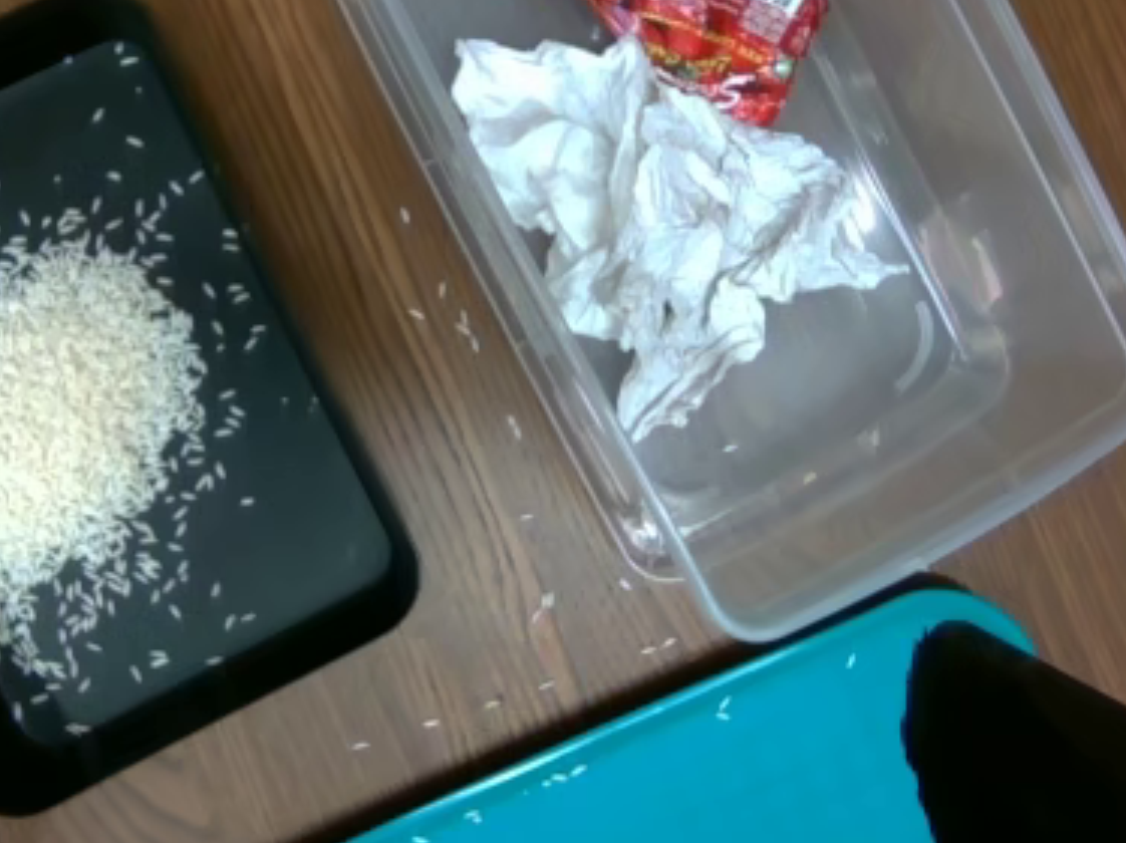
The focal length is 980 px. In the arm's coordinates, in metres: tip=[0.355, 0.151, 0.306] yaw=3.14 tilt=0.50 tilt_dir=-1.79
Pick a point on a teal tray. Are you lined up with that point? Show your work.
Teal tray: at (754, 766)
Spot straight below the gripper: (355, 424)
Error right in the image ≈ 0.170 m
Error up in the image ≈ -0.146 m
Image right, in the arm's axes = (cos(yaw), sin(yaw)) = (cos(3.14), sin(3.14)) = (-1.000, 0.002)
Image up, in the arm's axes = (-sin(yaw), cos(yaw)) = (-0.002, -1.000)
Move = error right * image right + error up * image up = 0.170 * (-1.000, 0.002) + (-0.146) * (-0.002, -1.000) = (-0.170, 0.146) m
Goal = tip + move = (0.355, 0.151) + (-0.170, 0.146) = (0.185, 0.297) m
Distance to move = sqrt((-0.170)^2 + 0.146^2) = 0.224 m
Lined up (within 0.02 m)? 0.224 >= 0.02, so no
